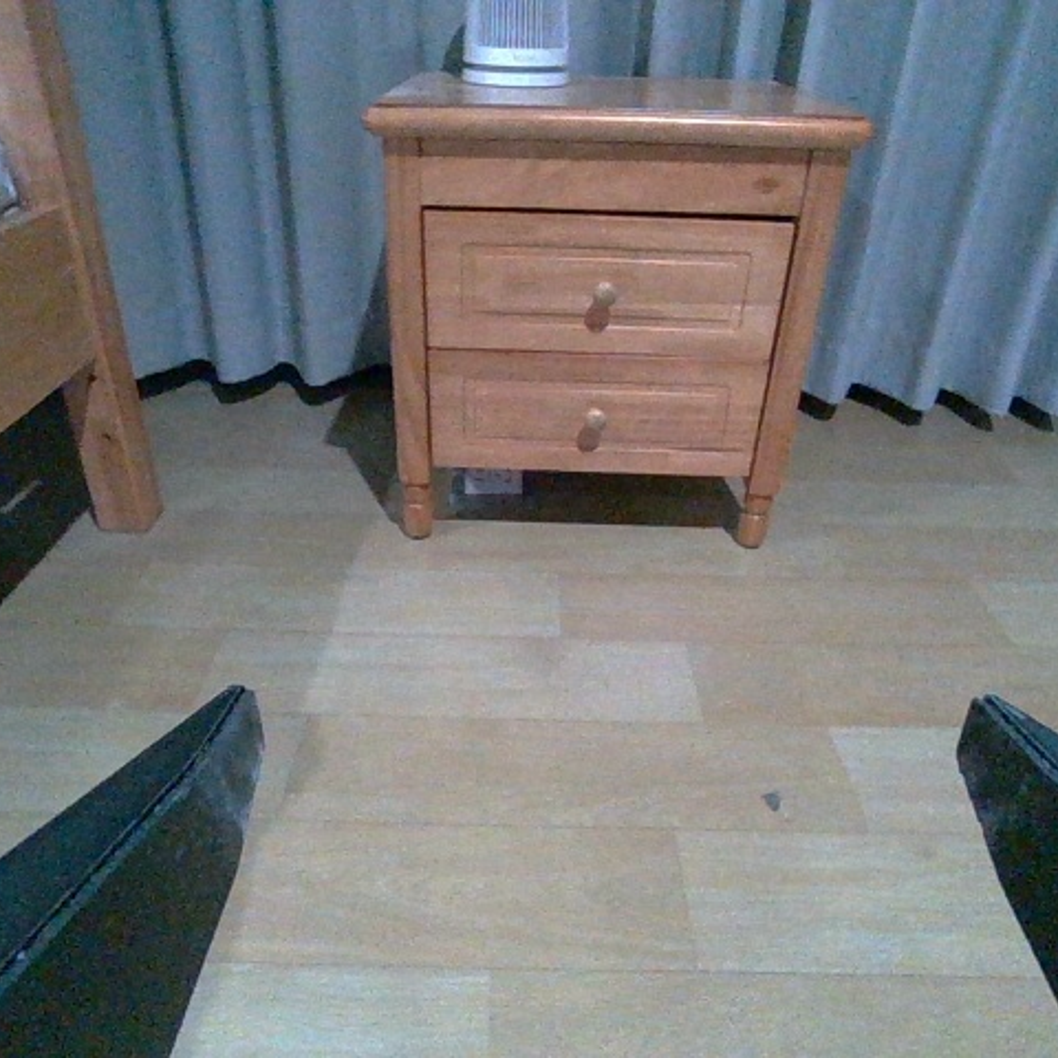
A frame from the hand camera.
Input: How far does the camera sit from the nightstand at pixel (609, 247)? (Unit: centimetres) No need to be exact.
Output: 87 centimetres
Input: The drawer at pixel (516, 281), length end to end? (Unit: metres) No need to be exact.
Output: 0.36 metres
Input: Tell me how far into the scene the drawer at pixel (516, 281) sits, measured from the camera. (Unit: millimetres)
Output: 889 millimetres
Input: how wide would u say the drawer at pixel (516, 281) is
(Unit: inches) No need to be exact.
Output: 5 inches
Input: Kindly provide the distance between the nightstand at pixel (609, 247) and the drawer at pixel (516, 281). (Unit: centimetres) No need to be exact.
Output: 10 centimetres
